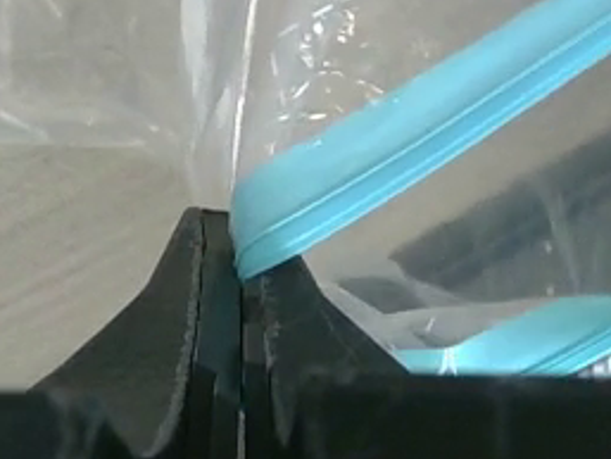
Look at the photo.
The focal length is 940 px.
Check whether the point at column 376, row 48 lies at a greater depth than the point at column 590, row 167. nope
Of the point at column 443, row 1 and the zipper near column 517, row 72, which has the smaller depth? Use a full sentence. Comparing the point at column 443, row 1 with the zipper near column 517, row 72, the nearer to the camera is the zipper near column 517, row 72.
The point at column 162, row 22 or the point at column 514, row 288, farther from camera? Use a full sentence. Of the point at column 162, row 22 and the point at column 514, row 288, the one sitting further away is the point at column 514, row 288.
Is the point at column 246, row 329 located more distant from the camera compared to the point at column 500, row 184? nope
